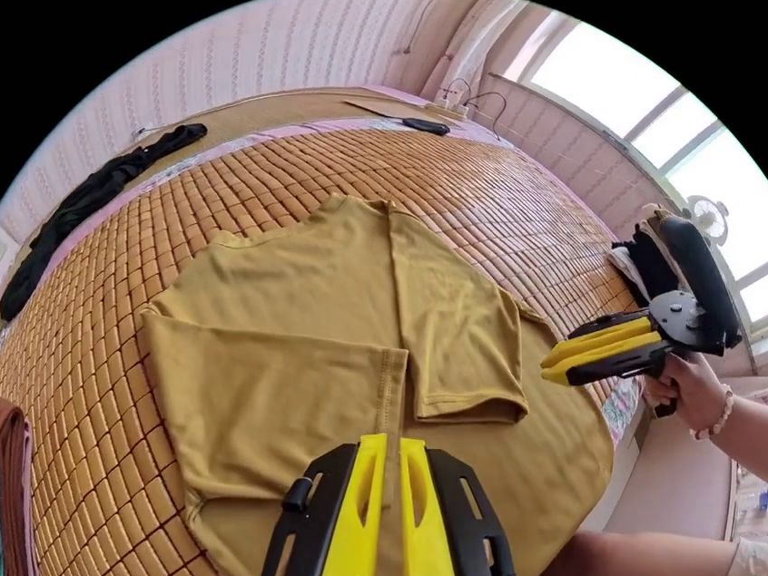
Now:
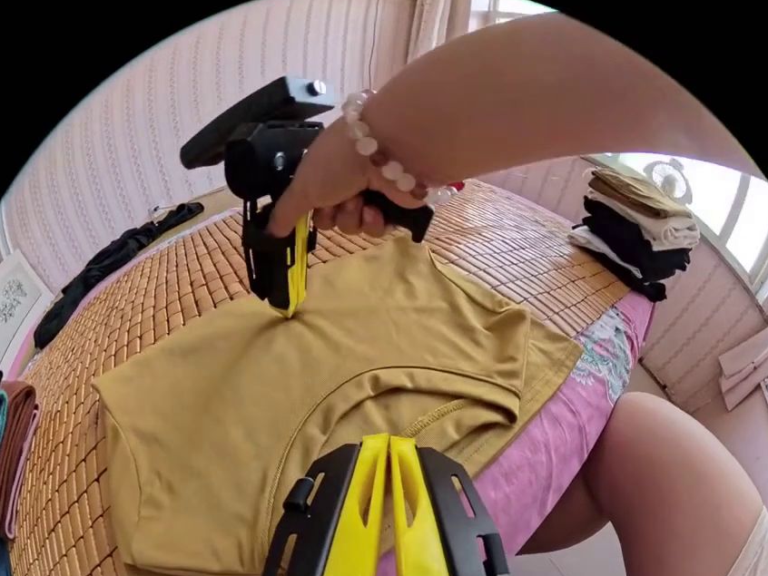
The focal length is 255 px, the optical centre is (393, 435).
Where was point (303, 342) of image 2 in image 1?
[434, 400]
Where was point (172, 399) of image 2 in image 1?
[294, 459]
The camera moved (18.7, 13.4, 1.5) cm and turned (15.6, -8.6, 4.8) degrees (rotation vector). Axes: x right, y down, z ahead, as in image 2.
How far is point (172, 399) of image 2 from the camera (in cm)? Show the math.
Same point in image 1: (294, 459)
Lens distortion: too large to triangulate
Depth by eye ≈ 21.7 cm
